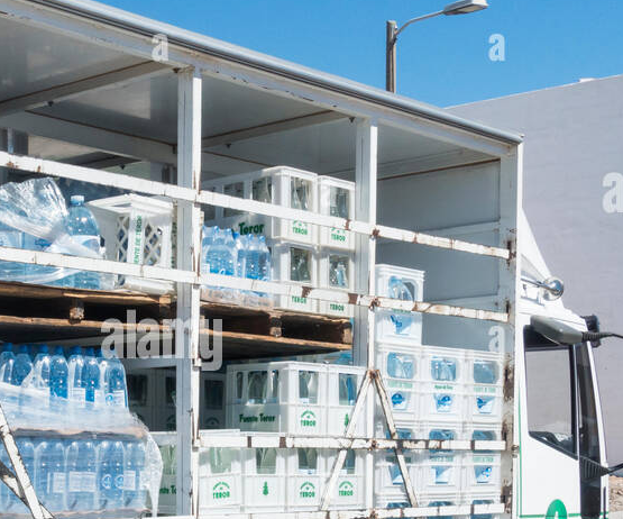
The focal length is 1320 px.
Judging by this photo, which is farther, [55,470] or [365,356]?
[365,356]

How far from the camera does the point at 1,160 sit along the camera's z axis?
196 inches

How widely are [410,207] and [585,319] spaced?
150cm

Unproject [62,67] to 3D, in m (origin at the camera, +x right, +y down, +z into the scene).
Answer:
(-1.16, -0.89, 6.19)

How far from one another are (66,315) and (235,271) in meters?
1.16

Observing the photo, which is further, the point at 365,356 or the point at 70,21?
the point at 365,356

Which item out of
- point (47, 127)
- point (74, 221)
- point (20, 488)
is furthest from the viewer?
point (47, 127)

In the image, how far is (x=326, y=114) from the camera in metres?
7.15

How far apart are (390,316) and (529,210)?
33.6 metres

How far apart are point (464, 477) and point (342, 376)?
1.11 meters

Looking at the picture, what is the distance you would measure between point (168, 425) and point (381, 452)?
1103mm

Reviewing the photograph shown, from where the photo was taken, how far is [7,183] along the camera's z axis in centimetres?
587

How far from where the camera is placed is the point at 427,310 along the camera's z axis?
24.0 feet

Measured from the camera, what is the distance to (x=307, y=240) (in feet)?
22.3

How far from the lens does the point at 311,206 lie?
6.94m

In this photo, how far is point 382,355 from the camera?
6910 millimetres

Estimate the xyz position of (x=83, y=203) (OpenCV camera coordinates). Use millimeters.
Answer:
(-1048, -259, 6079)

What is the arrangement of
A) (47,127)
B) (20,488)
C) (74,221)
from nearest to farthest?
(20,488)
(74,221)
(47,127)

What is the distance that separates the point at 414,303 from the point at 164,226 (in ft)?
5.21

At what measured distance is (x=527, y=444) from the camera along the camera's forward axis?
7.93 metres

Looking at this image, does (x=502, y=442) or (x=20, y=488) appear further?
(x=502, y=442)

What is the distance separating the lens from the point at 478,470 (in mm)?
7537

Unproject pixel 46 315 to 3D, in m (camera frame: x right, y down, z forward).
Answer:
(-1.13, 0.23, 5.58)
